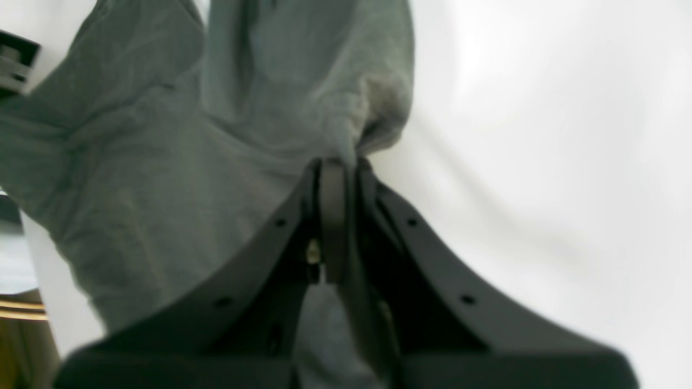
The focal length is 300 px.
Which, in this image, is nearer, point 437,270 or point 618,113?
point 437,270

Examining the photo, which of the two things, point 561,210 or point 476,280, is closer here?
point 476,280

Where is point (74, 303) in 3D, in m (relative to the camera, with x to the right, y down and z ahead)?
(-0.282, 0.113, 0.304)

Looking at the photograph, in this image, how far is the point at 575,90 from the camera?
0.392 feet

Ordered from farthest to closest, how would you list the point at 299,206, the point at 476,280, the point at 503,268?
the point at 503,268, the point at 299,206, the point at 476,280

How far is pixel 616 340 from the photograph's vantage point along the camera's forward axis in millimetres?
108

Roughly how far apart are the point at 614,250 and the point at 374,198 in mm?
95

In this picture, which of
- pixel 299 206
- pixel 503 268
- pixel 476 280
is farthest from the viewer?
pixel 503 268

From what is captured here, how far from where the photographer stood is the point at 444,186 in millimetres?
141

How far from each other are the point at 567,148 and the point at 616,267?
48mm

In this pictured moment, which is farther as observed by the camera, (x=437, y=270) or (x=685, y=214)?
(x=685, y=214)

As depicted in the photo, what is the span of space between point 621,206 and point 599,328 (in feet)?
0.153

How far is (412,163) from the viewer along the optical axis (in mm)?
149

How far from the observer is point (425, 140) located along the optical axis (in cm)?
14.7

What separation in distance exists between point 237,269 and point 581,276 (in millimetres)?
126

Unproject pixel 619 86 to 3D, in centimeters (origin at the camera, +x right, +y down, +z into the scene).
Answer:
(10.5, -4.2, 11.3)

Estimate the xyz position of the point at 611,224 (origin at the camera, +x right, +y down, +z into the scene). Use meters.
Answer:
(0.100, 0.011, 0.111)

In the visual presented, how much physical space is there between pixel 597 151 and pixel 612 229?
30 mm

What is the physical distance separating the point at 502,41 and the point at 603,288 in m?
0.111

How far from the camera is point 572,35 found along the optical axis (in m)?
0.122

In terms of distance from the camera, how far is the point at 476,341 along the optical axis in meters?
0.048

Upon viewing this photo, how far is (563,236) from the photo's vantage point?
11.8 centimetres

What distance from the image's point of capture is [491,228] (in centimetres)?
13.0
